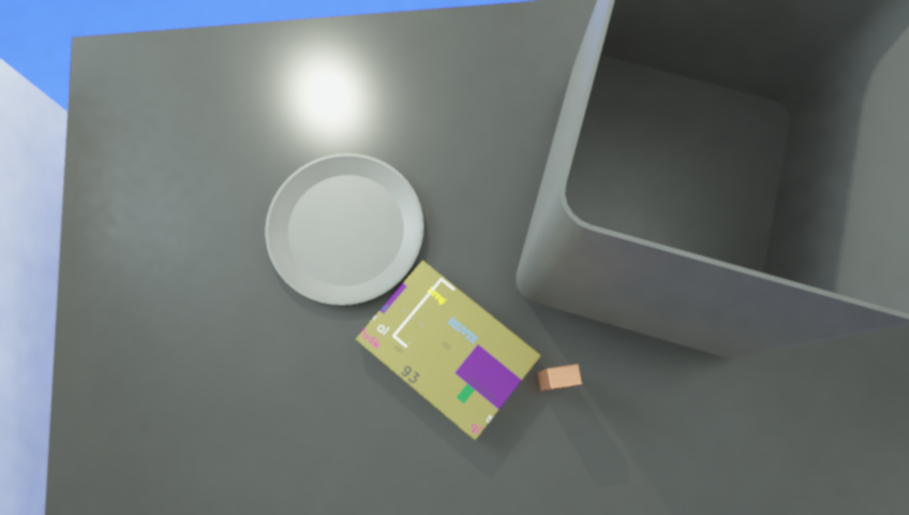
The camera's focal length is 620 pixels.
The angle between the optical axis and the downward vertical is 14°.
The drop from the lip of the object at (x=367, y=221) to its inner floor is 10 mm.
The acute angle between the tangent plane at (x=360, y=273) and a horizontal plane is 0°.
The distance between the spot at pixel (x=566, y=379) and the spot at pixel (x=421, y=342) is 143 mm.
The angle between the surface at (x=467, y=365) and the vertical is 90°.
